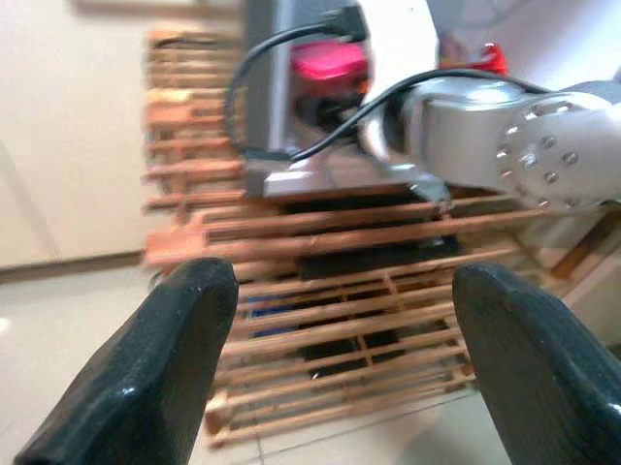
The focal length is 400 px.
Is pixel column 282, row 383 more than 400 millimetres from where the picture was taken? (yes/no)
yes
Looking at this photo, what's the depth of pixel column 29, row 301, in millimetres? No need to be exact.
approximately 912 millimetres
Checking: how far is pixel column 289, row 218 from my camera right now, in millimetres? No need to be exact.
approximately 385 millimetres
